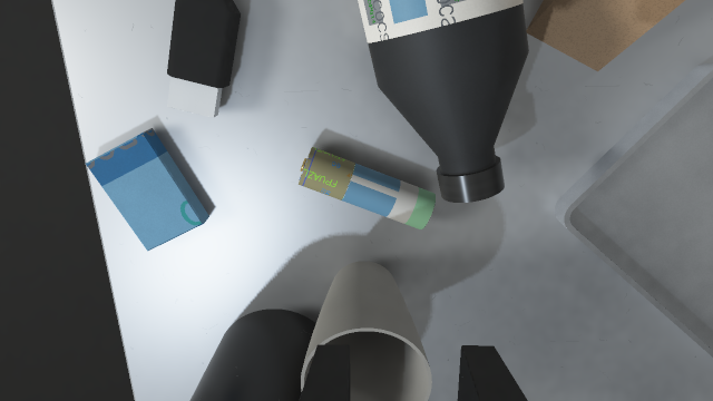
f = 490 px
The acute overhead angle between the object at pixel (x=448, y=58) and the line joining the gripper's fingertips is 76 deg.
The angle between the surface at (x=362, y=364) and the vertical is 7 deg.
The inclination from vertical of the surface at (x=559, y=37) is 46 deg.
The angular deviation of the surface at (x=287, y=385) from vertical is 2 deg.
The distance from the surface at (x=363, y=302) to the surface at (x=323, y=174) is 66 mm.
